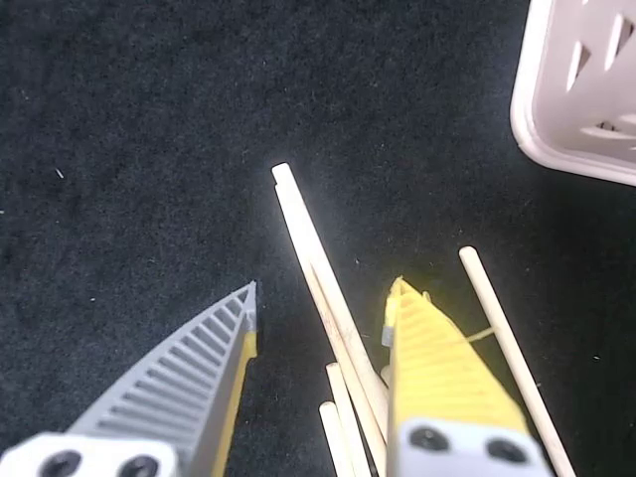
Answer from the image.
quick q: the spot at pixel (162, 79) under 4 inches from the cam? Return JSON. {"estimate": false}
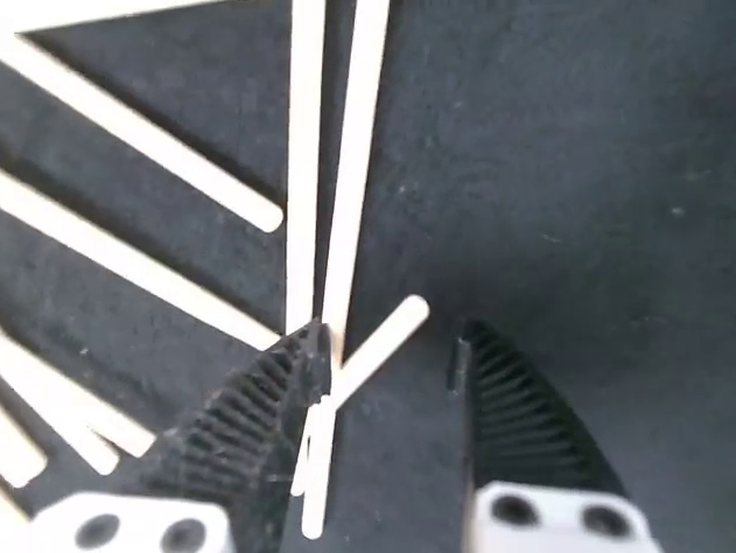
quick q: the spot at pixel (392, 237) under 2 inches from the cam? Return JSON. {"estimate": false}
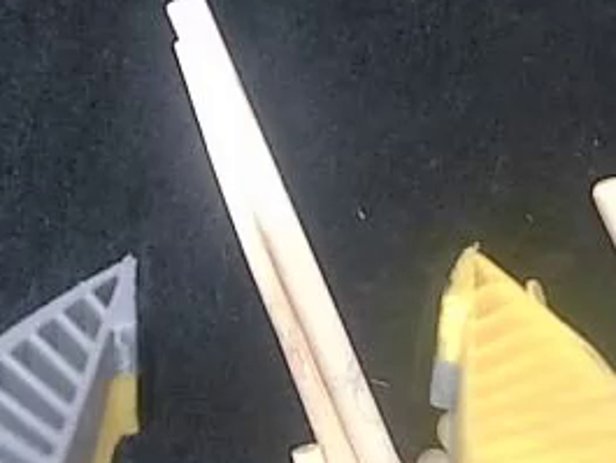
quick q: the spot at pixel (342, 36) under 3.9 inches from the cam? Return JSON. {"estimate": false}
